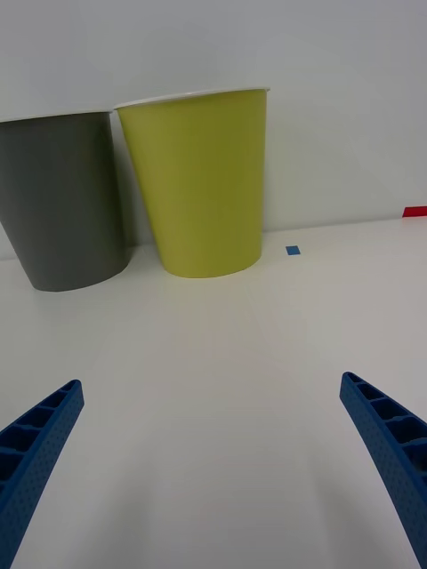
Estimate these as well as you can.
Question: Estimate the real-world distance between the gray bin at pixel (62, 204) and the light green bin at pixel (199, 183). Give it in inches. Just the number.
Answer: 7.1

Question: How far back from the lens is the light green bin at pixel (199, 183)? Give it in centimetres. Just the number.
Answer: 42.5

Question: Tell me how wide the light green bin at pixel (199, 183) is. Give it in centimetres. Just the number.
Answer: 16.8

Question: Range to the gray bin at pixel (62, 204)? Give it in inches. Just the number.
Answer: 17.7

